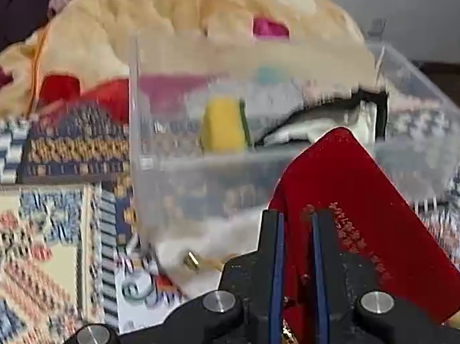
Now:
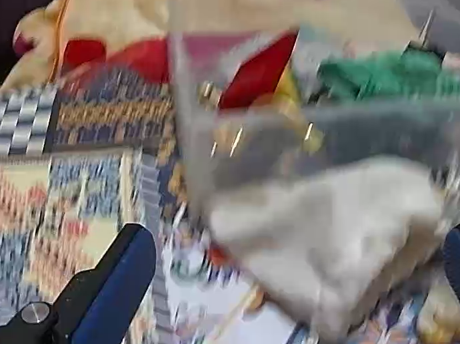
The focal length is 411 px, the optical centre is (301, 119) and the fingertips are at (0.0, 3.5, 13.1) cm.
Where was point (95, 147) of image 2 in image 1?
[61, 179]
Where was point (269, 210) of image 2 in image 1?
[210, 242]
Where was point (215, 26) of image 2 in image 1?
[181, 67]
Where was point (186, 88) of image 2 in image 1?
[137, 130]
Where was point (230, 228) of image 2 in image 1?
[174, 257]
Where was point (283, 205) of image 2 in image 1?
[220, 238]
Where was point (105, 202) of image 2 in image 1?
[68, 230]
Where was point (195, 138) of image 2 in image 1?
[144, 177]
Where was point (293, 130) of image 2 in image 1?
[235, 170]
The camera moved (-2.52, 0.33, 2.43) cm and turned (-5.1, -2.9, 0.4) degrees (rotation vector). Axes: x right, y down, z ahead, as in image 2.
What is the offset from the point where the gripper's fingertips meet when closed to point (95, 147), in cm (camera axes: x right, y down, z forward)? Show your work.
Match in image 1: (61, 179)
Lens distortion: too large to triangulate
Estimated depth: about 26.3 cm
Right of the camera: about -14.5 cm
Down from the camera: about 2.0 cm
From the fingertips = (right, down, depth) - fingertips = (-14.5, 2.0, 26.3) - (0.0, 3.5, 13.1) = (-14.5, -1.5, 13.2) cm
Between the fingers? no
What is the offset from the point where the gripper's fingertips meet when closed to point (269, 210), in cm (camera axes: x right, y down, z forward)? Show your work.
Match in image 1: (210, 242)
Lens distortion: too large to triangulate
Estimated depth: about 20.1 cm
Right of the camera: about -1.6 cm
Down from the camera: about 4.6 cm
From the fingertips = (right, down, depth) - fingertips = (-1.6, 4.6, 20.1) - (0.0, 3.5, 13.1) = (-1.6, 1.1, 7.0) cm
Between the fingers? no
